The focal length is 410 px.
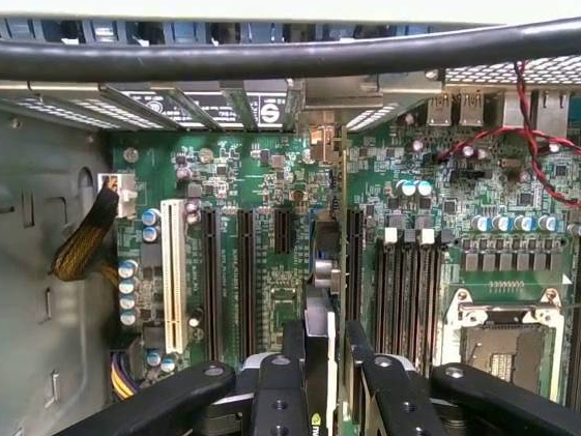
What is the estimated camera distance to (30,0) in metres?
0.075

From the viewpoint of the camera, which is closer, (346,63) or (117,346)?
(346,63)

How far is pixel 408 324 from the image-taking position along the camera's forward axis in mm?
242

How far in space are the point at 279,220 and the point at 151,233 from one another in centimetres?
7.1

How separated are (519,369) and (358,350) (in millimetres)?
179

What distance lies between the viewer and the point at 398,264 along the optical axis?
0.773 ft

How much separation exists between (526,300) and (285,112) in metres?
0.189

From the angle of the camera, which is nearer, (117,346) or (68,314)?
(68,314)

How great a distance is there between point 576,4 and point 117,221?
0.725 ft

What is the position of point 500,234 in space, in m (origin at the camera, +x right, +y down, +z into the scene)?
(0.125, 0.010, 0.241)

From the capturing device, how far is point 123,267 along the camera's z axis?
0.745ft

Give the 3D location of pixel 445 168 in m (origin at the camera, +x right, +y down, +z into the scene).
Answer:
(0.090, -0.029, 0.236)

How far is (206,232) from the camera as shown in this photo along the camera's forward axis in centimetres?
22.7

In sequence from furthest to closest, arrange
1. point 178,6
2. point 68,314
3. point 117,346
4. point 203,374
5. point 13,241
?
point 117,346, point 68,314, point 13,241, point 203,374, point 178,6

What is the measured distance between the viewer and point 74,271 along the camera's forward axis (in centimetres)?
16.9

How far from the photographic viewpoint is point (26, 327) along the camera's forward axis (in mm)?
162

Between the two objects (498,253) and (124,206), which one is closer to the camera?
(124,206)

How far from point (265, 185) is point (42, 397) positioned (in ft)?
0.482

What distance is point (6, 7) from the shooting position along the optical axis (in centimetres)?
7.6

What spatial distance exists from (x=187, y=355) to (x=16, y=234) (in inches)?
4.74

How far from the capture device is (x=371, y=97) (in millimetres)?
129

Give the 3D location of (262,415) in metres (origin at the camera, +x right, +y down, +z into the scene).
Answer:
(-0.006, 0.040, 0.082)

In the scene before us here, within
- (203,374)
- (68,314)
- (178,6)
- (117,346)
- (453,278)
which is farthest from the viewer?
(453,278)
